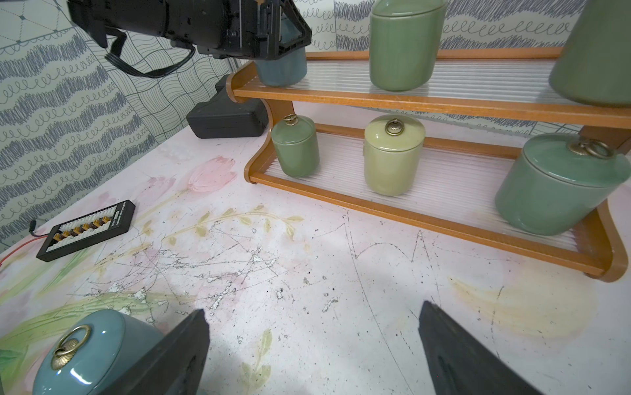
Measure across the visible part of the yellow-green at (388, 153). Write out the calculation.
Physical size: about 7.6 cm
Edges: (363, 148), (419, 161)
Size in pixels = sqrt((419 - 363)^2 + (161 - 148)^2) = 57 px
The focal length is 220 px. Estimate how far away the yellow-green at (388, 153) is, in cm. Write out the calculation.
Distance from the camera = focal length * physical size / size in pixels = 220 * 7.6 / 57 = 29.3 cm
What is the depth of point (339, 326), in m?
0.256
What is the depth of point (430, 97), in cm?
24.2
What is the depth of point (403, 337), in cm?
23.9
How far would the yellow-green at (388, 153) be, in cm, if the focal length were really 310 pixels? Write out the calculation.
Distance from the camera = focal length * physical size / size in pixels = 310 * 7.6 / 57 = 41.3 cm
